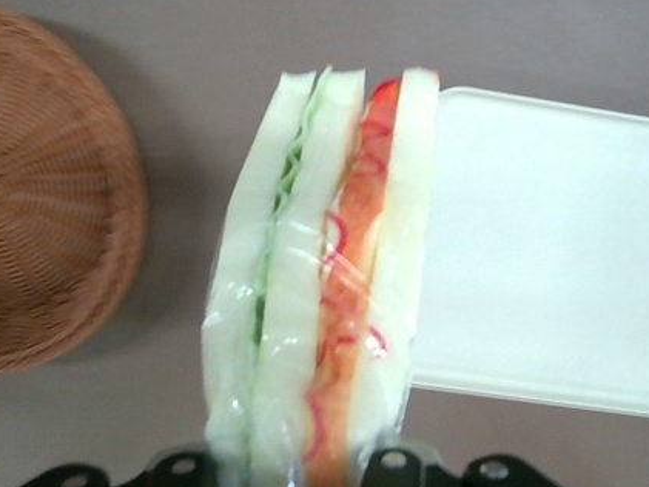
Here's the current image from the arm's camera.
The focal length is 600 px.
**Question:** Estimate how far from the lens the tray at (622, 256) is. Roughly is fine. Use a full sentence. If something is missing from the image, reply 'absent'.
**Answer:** The image puts the tray at (622, 256) at a depth of 499 mm.

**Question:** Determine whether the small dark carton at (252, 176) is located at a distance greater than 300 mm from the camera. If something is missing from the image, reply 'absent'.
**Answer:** absent

